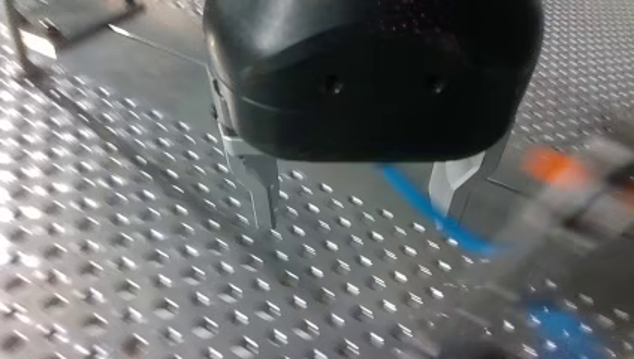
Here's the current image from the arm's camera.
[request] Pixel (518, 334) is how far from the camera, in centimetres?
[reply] That's 22.4 centimetres.
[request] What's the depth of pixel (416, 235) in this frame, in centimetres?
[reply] Looks like 25.9 centimetres.
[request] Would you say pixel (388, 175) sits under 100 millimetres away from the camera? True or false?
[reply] false
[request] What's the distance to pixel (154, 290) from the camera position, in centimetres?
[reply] That's 20.3 centimetres.
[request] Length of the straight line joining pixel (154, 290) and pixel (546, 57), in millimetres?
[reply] They're about 442 millimetres apart.
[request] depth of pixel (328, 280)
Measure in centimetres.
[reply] I'd say 22.5 centimetres.
